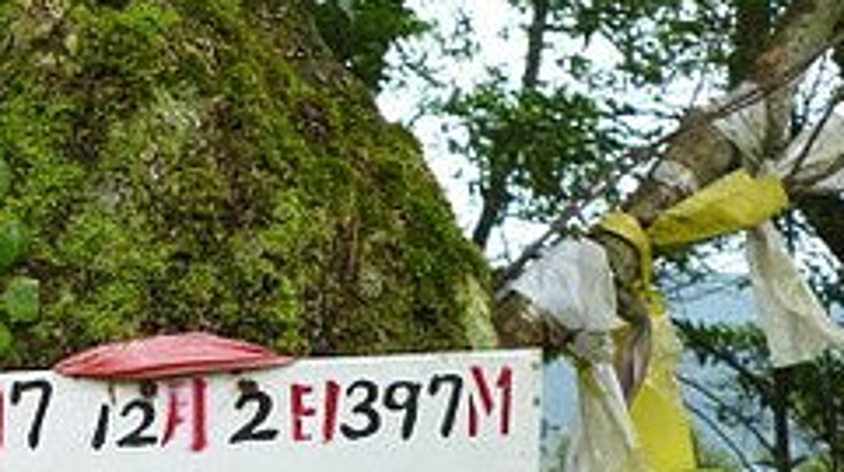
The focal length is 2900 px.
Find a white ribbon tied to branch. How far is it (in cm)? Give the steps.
Pixel: (800, 173)
Edge pixels: (786, 92), (793, 361)
Size in the image = √((793 - 786)² + (361 - 92)²) = 269 px
Physical size ≈ 13.7 cm
Distance from the camera = focal length · physical size / size in the image = 2900 · 13.7 / 269 = 147.7 cm
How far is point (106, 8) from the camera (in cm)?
118.9
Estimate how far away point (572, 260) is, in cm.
133.6
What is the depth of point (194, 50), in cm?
119.5
